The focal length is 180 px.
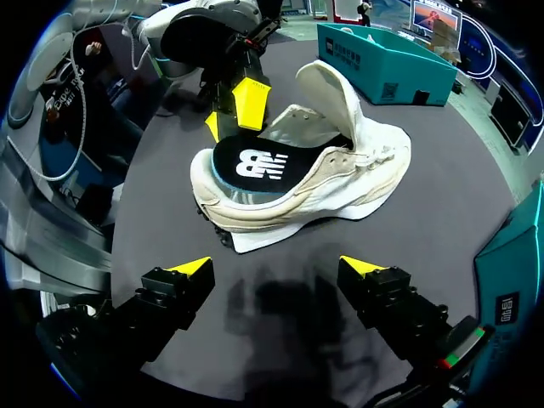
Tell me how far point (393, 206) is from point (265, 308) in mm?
211

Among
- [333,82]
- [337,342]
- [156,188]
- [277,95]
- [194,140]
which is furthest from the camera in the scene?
[277,95]

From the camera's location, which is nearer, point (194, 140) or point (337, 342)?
point (337, 342)

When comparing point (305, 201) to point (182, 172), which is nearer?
point (305, 201)

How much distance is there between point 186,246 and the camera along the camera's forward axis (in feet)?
0.74

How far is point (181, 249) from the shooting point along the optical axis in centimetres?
22.4

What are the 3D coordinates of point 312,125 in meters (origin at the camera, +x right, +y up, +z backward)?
(0.040, 0.075, -0.181)

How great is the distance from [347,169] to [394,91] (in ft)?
1.04

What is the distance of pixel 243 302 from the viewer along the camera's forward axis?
0.18 m

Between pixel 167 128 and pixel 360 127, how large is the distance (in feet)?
1.50

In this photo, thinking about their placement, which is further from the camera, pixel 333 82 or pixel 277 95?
pixel 277 95

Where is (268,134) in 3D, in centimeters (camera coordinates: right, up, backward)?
(-0.8, 6.4, -18.3)

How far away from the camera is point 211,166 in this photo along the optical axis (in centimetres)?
14.1

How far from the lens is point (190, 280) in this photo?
0.07m

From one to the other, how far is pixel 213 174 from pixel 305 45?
2.729 feet

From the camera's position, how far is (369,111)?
1.011 feet

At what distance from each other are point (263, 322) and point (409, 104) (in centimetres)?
52.8

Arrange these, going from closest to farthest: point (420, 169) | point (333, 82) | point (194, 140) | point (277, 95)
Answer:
1. point (333, 82)
2. point (420, 169)
3. point (194, 140)
4. point (277, 95)

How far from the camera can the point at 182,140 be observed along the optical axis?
0.34 meters

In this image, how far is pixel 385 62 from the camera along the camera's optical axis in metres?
0.23

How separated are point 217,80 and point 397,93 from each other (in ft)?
1.22

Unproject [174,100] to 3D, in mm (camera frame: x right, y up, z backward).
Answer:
(-339, 318, -477)

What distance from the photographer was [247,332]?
163mm
